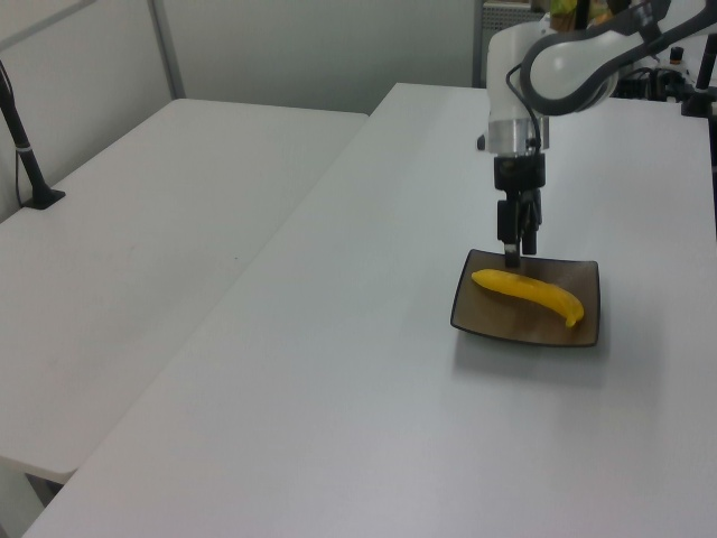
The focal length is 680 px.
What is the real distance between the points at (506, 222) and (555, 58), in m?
0.239
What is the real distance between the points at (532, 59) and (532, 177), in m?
0.188
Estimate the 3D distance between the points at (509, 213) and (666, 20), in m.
0.313
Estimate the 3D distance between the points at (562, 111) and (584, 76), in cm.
5.2
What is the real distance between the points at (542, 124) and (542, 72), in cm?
13.7
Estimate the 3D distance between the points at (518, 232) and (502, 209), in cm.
4.5
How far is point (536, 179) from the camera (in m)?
0.997
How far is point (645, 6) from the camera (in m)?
0.804
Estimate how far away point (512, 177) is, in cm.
99.8
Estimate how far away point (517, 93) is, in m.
0.965
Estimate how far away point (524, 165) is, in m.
0.990
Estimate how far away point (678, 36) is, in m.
0.798
